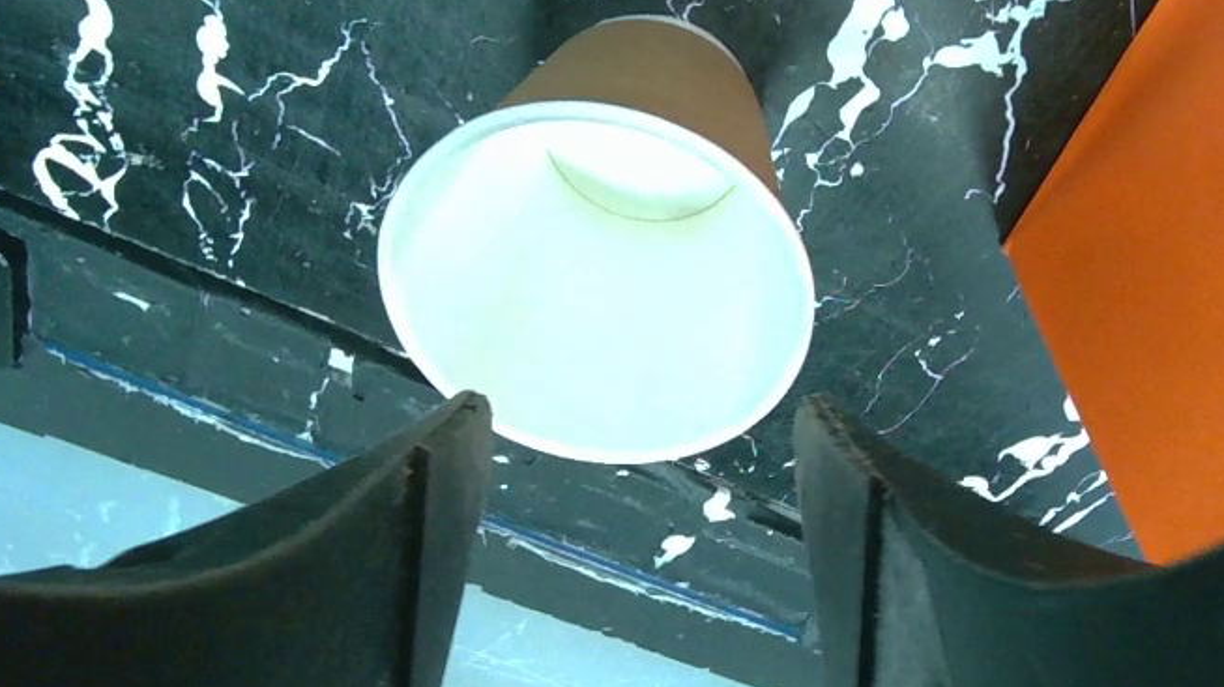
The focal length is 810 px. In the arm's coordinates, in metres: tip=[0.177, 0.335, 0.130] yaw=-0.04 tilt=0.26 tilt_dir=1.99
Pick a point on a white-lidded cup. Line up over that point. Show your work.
White-lidded cup: at (594, 272)
Where the gripper would land: (689, 167)
Error right in the picture ≈ -0.022 m
Error up in the picture ≈ -0.017 m
Picture right, in the arm's axes = (cos(yaw), sin(yaw)) = (cos(-0.04), sin(-0.04)) = (0.999, -0.040)
Picture up, in the arm's axes = (-sin(yaw), cos(yaw)) = (0.040, 0.999)
Move = error right · picture right + error up · picture up = -0.022 · (0.999, -0.040) + (-0.017) · (0.040, 0.999) = (-0.023, -0.016) m
Goal = tip + move = (0.177, 0.335) + (-0.023, -0.016) = (0.154, 0.319) m
Length of the move = √((-0.023)² + (-0.016)²) = 0.028 m
Already lined up (within 0.02 m)? 0.028 ≥ 0.02, so no
